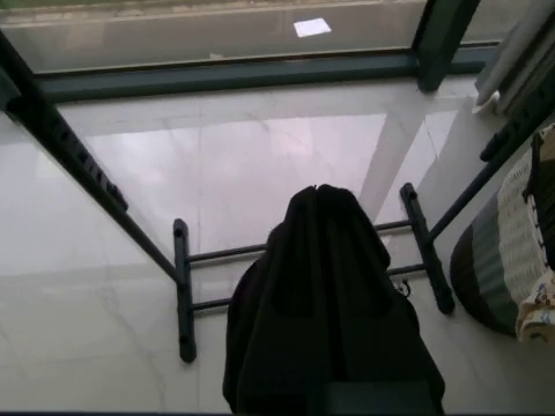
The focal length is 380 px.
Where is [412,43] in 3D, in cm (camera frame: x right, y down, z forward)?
(51.9, -63.6, 144.5)

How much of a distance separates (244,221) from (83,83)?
0.81 m

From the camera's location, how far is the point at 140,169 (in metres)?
1.27

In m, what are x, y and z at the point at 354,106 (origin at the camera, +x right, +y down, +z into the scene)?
(0.283, -0.373, 1.391)

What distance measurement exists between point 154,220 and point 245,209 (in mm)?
287

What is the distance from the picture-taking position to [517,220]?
0.72 meters

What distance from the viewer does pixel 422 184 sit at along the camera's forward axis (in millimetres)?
1245

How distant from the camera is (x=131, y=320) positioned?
3.420 feet

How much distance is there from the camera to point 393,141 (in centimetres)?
132.5

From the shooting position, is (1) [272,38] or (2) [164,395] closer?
(2) [164,395]

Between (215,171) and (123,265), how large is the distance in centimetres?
41.1

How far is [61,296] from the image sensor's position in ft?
3.52

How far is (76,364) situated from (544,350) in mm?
1249

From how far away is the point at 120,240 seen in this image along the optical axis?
3.782 feet

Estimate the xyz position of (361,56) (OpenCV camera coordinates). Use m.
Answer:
(0.324, -0.587, 1.454)

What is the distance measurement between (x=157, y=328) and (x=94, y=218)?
16.38 inches

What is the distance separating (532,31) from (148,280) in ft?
4.43

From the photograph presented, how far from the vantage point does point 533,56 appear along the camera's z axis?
3.823 feet

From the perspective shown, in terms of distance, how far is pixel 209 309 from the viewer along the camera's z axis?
3.465 ft
